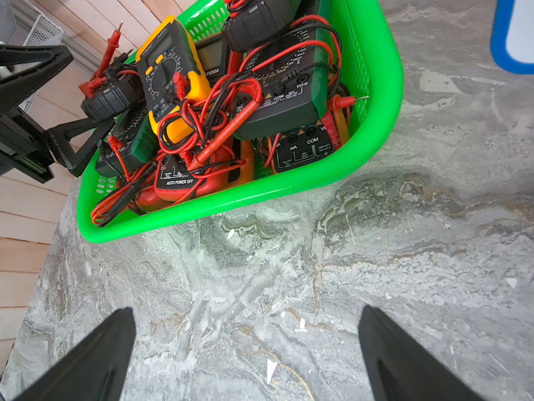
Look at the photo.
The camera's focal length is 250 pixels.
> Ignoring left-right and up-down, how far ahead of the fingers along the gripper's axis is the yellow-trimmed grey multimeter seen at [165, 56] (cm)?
22.8 cm
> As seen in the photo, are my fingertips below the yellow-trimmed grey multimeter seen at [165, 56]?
yes
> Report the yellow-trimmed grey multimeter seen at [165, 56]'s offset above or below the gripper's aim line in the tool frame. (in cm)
up by 8.0 cm
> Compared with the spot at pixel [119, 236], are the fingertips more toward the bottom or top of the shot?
bottom
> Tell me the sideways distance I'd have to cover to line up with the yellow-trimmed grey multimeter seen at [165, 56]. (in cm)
left by 9.1 cm
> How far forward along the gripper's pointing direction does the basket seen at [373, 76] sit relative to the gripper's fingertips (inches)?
4.7 in
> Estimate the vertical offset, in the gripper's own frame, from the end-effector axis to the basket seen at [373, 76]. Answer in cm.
up by 7.2 cm
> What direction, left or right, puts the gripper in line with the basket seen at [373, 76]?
right
